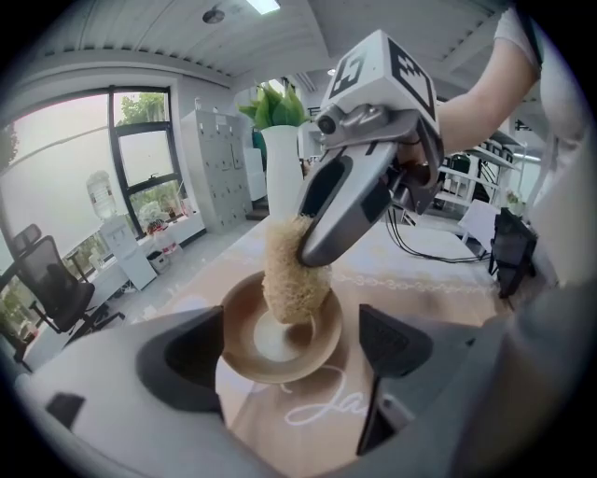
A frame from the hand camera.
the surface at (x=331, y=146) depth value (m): 0.12
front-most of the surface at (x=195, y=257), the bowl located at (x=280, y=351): bowl located at (x=280, y=351)
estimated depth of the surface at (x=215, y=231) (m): 2.12
